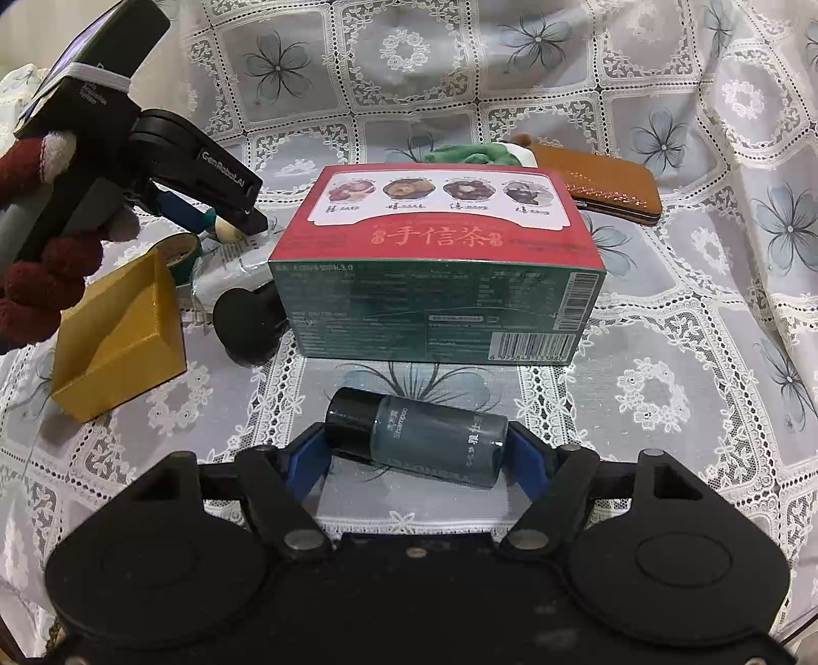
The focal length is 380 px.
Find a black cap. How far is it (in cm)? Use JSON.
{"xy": [351, 424], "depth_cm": 12.5}
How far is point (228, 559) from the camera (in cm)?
4.6
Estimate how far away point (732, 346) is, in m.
0.169
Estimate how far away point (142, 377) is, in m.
0.164
